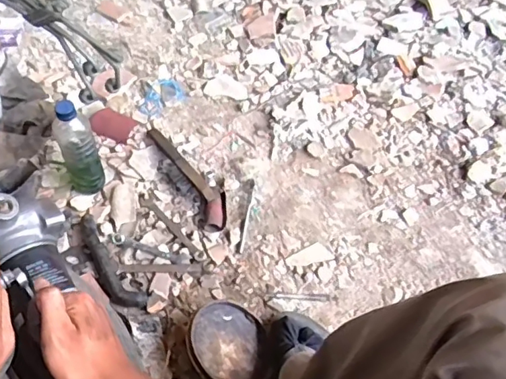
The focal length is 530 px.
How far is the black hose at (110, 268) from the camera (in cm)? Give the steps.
Edge pixels: (81, 218), (144, 309)
Physical size ~ 19.1 cm
Size in pixels = sqrt((144 - 81)**2 + (309 - 218)**2) = 111 px
Distance = focal length * physical size / size in pixels = 530 * 19.1 / 111 = 91.2 cm
